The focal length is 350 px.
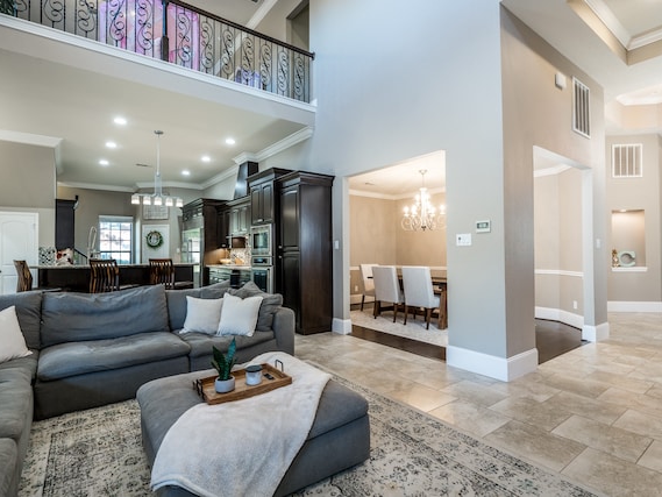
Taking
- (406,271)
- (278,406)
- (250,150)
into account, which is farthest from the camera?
(250,150)

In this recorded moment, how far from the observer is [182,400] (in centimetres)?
187

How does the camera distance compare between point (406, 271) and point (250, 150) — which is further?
point (250, 150)

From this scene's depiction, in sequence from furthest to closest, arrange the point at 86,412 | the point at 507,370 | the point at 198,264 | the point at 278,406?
the point at 198,264
the point at 507,370
the point at 86,412
the point at 278,406

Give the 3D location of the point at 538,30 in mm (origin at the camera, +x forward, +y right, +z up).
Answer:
(3754, 2222, 2337)

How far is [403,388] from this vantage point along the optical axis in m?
3.11

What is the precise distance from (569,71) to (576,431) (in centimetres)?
413

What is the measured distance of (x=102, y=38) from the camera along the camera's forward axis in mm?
6282

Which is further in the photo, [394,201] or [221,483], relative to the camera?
[394,201]

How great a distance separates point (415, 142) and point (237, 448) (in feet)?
12.4

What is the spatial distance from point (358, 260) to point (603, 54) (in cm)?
559

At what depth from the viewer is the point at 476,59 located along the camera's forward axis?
11.8ft

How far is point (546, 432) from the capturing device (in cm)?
234

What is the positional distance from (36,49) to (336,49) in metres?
3.94

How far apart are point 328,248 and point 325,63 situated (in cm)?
316

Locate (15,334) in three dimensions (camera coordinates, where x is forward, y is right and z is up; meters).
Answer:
(2.68, -2.45, -0.67)

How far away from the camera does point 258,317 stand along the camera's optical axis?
11.7 feet

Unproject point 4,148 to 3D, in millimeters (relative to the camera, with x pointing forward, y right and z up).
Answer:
(5786, -5491, 1680)

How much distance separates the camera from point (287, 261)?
5385 mm

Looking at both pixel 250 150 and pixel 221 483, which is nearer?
pixel 221 483

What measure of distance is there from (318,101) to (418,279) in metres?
3.42

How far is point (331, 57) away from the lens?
575 cm

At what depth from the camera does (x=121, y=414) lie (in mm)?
2560
